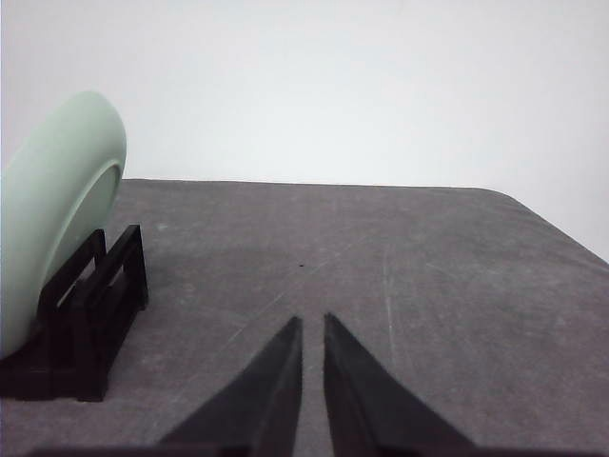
* **depth reading for pixel (121, 271):** 0.36 m.
* **depth reading for pixel (300, 25):** 0.65 m.
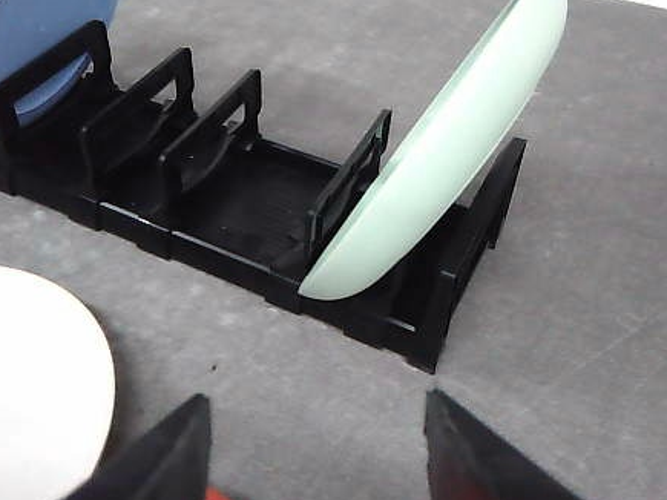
* **depth reading for pixel (244, 167):** 0.47 m.
* **depth reading for pixel (496, 361):** 0.38 m.
